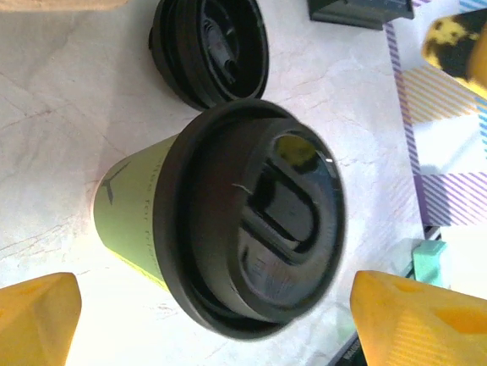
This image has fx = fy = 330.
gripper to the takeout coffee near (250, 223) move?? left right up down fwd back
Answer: 1.1 centimeters to the right, then 1.1 centimeters up, then 1.6 centimeters forward.
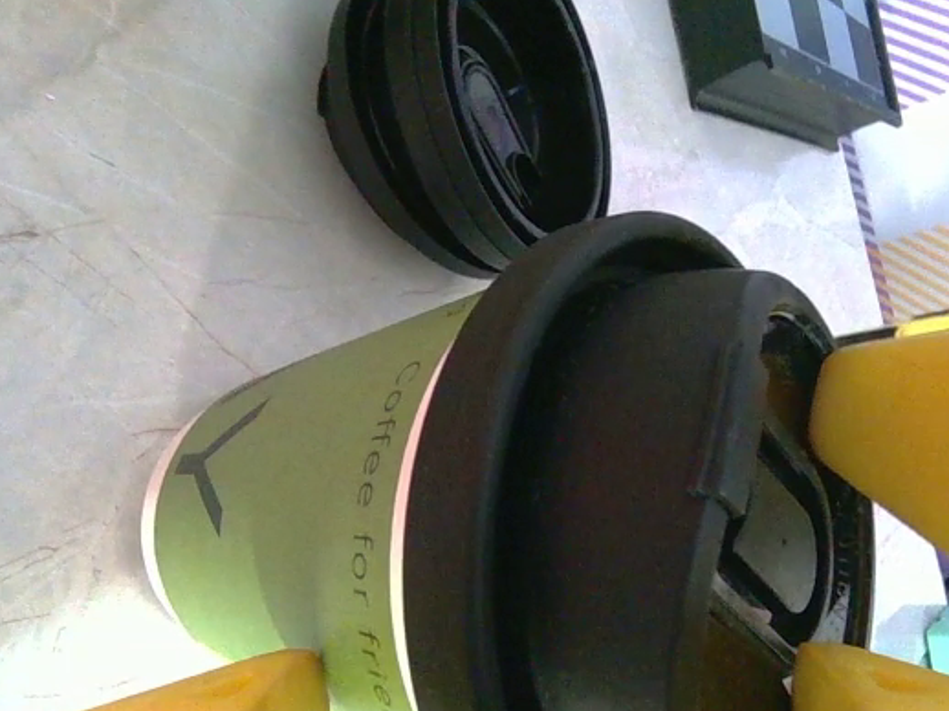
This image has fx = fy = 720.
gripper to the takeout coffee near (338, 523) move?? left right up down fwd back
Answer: 2.6 centimeters to the left, then 2.3 centimeters up, then 0.4 centimeters forward.
